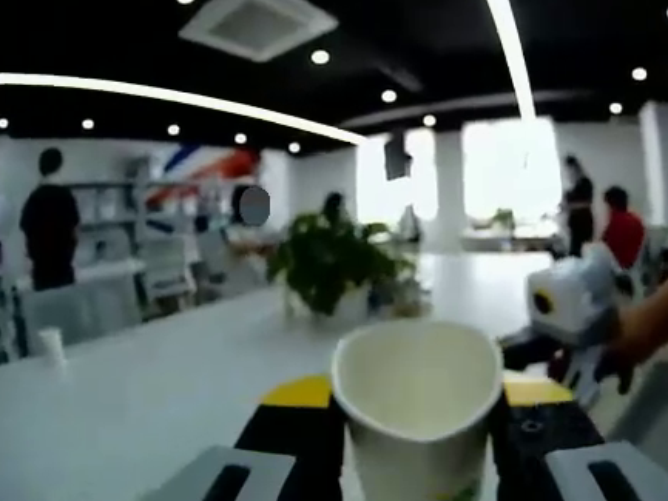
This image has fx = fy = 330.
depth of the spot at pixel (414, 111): 15 feet
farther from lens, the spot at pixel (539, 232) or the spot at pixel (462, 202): The spot at pixel (462, 202)
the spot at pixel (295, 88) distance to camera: 13 feet
